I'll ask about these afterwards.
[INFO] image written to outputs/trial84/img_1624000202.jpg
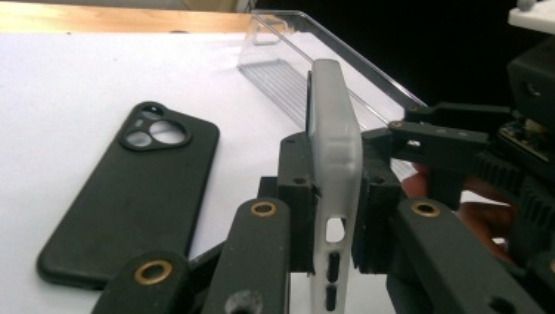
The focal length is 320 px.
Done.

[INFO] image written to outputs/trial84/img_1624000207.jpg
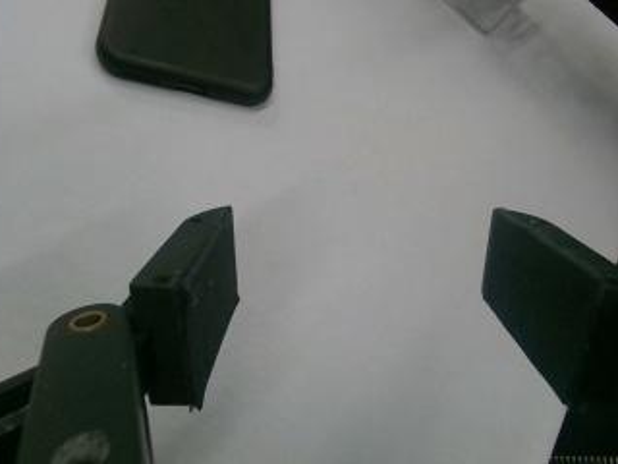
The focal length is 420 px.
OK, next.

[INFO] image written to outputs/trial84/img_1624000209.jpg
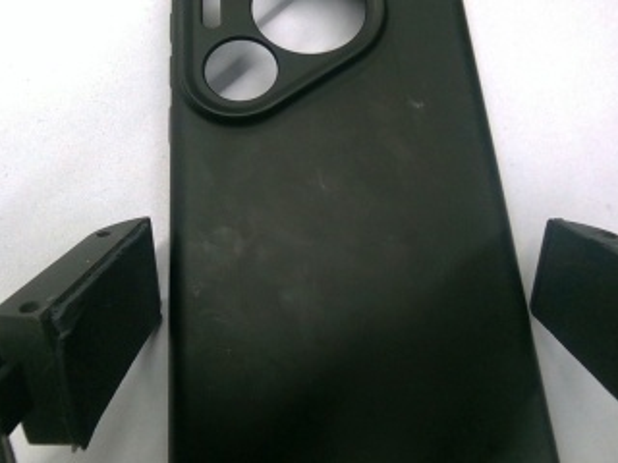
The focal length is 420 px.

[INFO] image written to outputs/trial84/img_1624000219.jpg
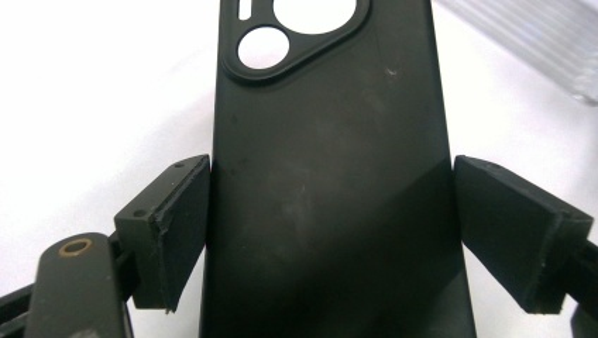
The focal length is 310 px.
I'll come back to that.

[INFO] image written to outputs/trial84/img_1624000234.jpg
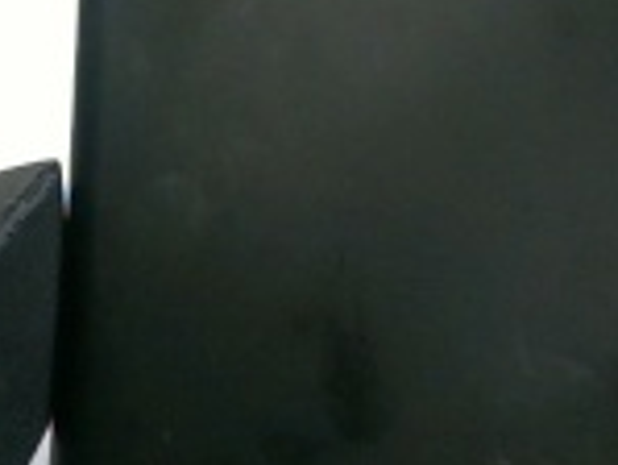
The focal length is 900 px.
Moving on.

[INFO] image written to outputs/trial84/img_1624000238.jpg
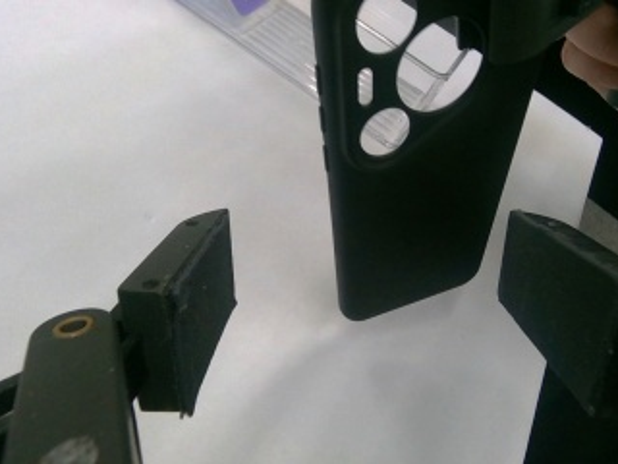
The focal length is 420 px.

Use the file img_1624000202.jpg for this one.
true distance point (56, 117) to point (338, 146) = 26 cm.
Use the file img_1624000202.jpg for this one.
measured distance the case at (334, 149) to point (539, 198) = 9 cm.
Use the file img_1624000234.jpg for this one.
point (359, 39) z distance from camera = 10 cm.
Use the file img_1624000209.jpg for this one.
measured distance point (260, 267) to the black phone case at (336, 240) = 2 cm.
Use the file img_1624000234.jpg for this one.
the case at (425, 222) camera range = 10 cm.
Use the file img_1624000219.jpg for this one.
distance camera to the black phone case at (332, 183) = 9 cm.
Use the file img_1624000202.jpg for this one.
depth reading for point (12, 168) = 22 cm.
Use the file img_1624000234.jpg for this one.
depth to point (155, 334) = 10 cm.
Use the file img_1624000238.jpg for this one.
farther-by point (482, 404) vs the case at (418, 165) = 9 cm.
